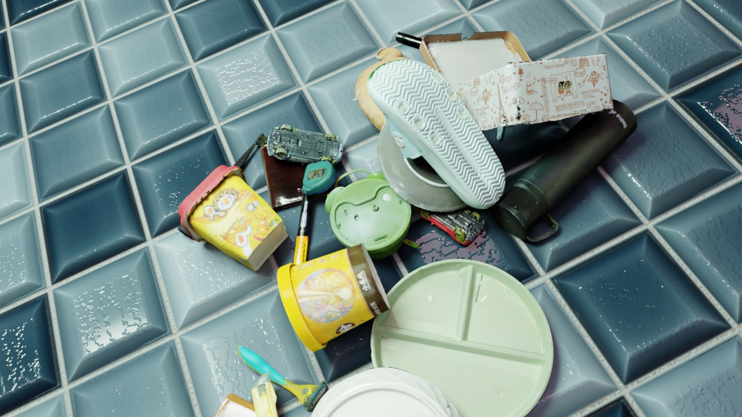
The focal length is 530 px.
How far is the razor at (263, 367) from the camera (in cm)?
70.2
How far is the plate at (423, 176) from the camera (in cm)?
77.1
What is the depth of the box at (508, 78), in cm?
78.9
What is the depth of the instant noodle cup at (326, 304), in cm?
69.2
